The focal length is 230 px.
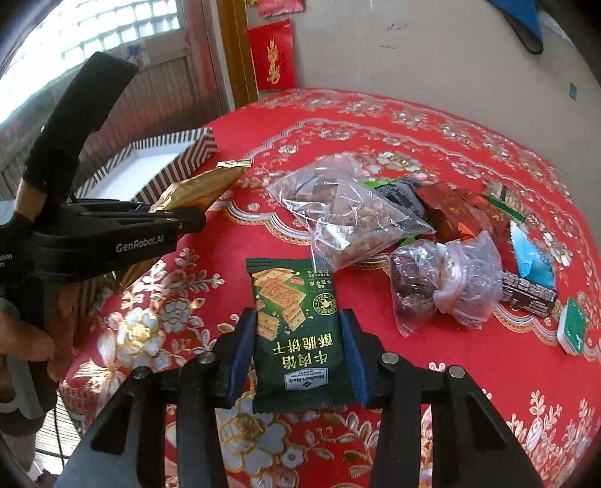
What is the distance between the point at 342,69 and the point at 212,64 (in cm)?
41.1

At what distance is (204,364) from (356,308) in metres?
0.101

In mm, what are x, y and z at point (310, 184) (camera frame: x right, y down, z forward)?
(10, -54, 174)

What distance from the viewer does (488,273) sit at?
0.099 metres

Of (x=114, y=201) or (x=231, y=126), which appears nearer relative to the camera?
(x=114, y=201)

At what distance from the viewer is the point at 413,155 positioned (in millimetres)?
265

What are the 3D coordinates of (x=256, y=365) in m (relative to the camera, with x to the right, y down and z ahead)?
(-0.020, 0.054, 0.102)

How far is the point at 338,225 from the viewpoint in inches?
5.65

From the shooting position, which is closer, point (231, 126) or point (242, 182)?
point (242, 182)

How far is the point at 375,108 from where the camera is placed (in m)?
0.409

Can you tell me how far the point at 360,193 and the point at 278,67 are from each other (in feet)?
2.297

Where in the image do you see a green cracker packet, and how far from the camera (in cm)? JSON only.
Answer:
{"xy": [297, 323], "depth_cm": 11.4}

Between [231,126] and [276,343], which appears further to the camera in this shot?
[231,126]

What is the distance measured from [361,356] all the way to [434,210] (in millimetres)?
134

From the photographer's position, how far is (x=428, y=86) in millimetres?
415

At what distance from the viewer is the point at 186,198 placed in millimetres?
167

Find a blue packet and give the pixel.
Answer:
(533,259)

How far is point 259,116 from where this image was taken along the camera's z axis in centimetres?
40.4

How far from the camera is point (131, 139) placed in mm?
435
